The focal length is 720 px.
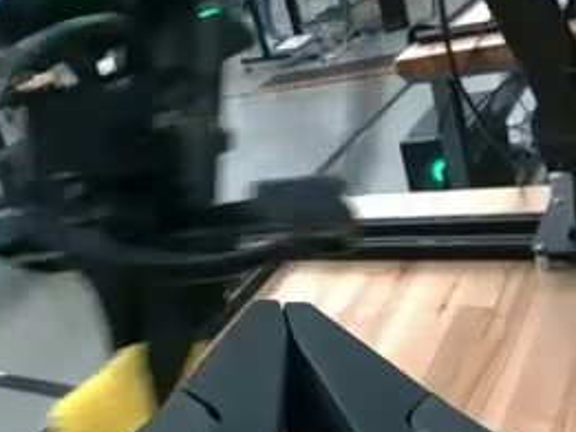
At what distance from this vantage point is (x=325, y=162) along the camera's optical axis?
396.2cm

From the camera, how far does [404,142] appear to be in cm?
242.2

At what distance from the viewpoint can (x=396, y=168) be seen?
3568 mm

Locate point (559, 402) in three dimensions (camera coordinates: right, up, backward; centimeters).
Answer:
(20.8, -14.4, -57.2)

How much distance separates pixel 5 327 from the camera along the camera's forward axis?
308.5 cm

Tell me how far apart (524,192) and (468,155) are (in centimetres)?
111.0

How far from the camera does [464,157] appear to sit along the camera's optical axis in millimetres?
1992

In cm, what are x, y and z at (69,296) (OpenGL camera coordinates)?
(-101.0, -37.0, -321.9)

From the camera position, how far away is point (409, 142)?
7.906ft

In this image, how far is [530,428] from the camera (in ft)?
1.82

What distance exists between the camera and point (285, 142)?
4460 millimetres

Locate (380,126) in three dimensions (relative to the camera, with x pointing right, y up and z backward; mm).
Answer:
(528, 523, -4240)

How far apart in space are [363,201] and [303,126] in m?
3.69

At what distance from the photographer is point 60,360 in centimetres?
269.8

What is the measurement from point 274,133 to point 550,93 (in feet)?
13.54

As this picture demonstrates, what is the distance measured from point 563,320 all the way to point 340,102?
4.42m

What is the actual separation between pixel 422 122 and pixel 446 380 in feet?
6.59
